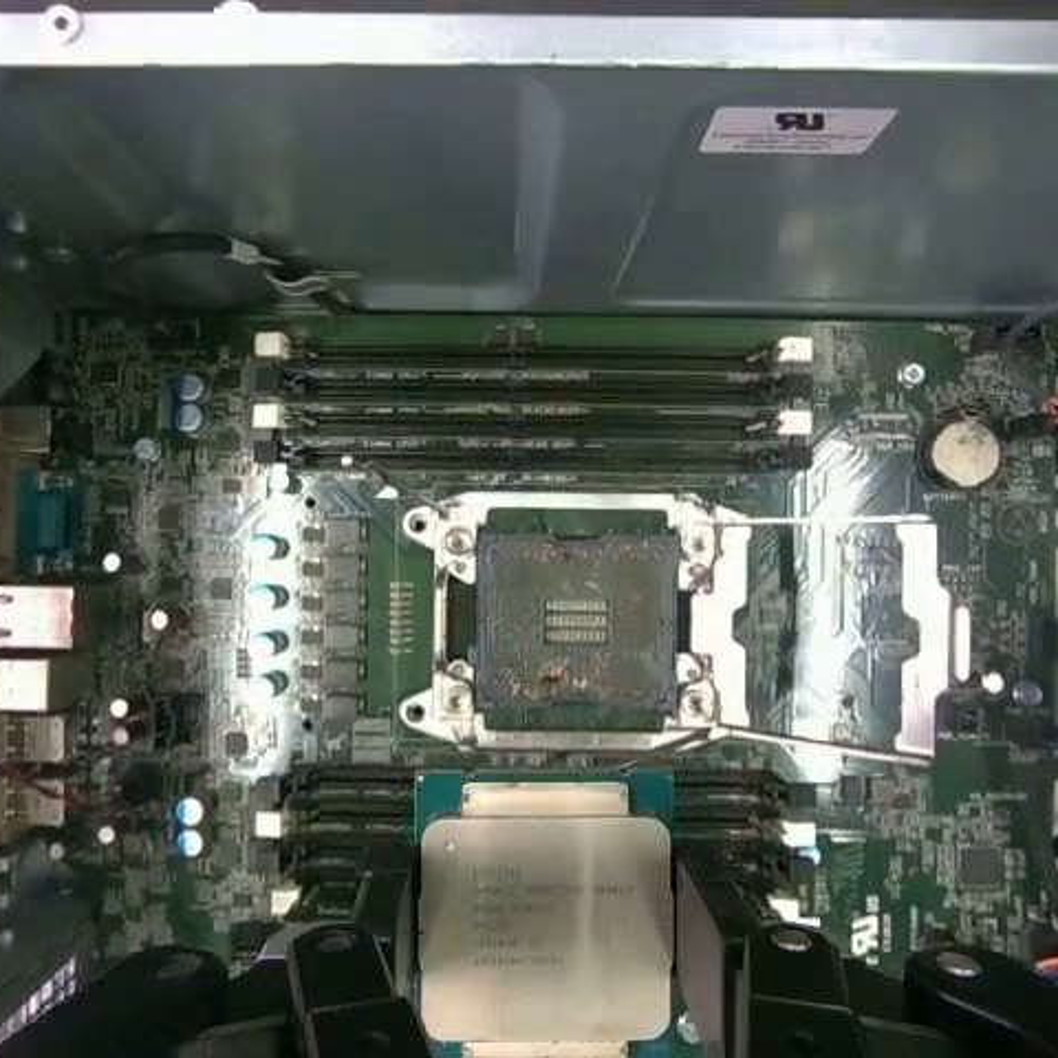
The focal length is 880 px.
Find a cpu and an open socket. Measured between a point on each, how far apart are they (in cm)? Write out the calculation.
Cpu: at (545, 913), depth ≈ 14.9 cm
Open socket: at (569, 618), depth ≈ 25.7 cm
Difference across the image ≈ 4.3 cm
Depth difference = 25.7 - 14.9 = 10.8 cm
Straight-line distance = √(difference across the image² + depth difference²) = √(4.3² + 10.8²) = 11.6 cm
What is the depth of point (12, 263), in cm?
19.7
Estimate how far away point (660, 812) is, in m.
0.157
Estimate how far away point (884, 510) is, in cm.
26.0
